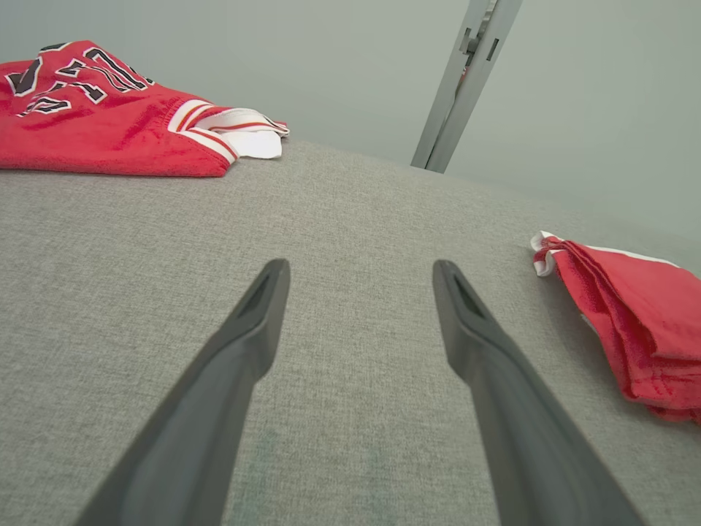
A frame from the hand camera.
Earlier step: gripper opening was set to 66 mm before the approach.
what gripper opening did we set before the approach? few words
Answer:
Set to 66 mm
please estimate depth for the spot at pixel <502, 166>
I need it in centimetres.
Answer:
About 72.5 cm.
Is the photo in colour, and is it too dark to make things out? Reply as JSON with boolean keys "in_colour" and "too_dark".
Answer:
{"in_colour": true, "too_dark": false}
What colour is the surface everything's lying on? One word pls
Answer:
Grey
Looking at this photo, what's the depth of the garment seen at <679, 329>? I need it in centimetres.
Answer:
About 18.6 cm.
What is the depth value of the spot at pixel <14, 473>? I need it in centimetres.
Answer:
About 12.5 cm.
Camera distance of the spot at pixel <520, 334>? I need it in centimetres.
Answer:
About 23.0 cm.
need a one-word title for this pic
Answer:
Laundry
